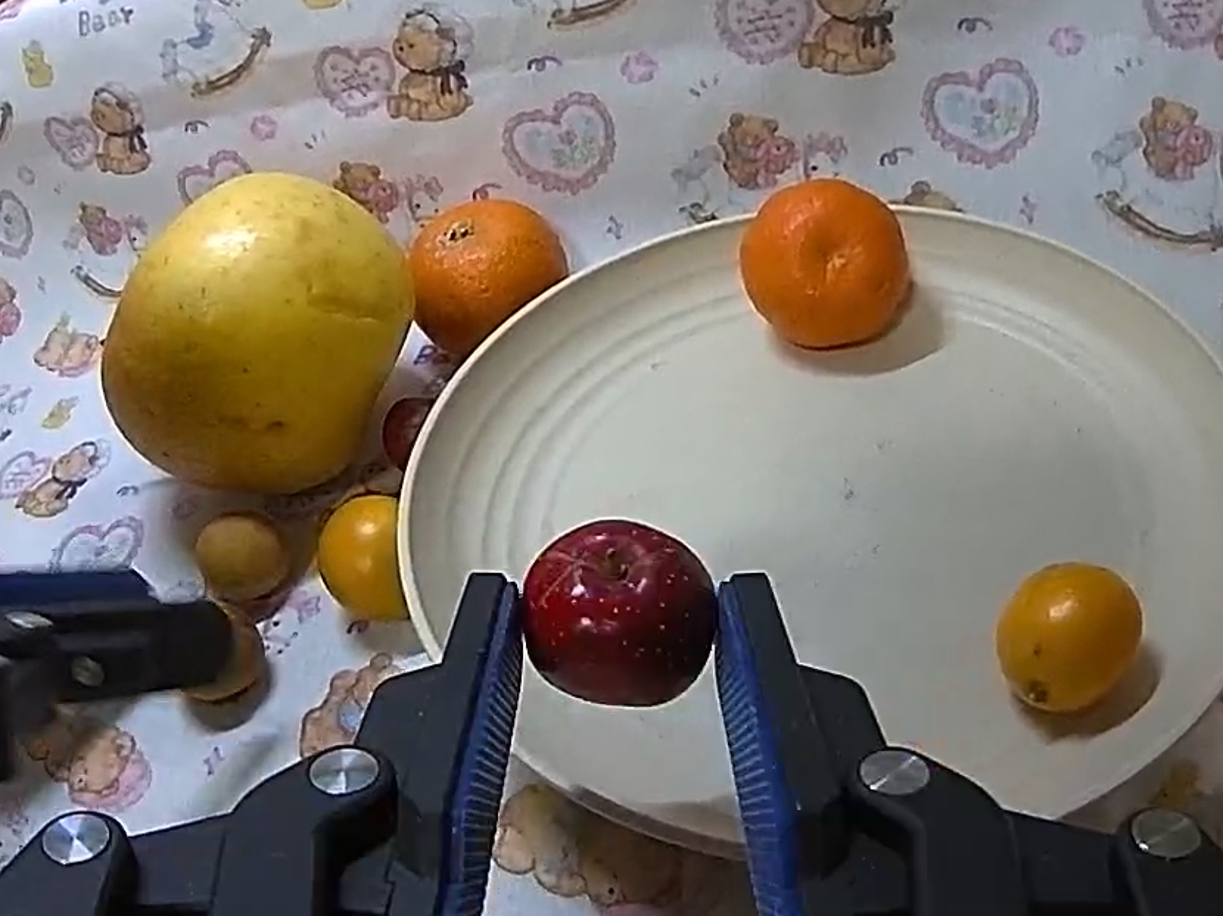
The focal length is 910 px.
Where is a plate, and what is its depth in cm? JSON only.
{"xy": [1039, 413], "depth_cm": 20.9}
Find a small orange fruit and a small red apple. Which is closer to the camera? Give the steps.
Small orange fruit: at (825, 267), depth ≈ 22.9 cm
Small red apple: at (621, 606), depth ≈ 11.4 cm
Comparison: 11.4 < 22.9
Closer to the camera: small red apple
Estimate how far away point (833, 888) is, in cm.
6.7
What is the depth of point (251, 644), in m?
0.192
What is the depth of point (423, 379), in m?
0.278
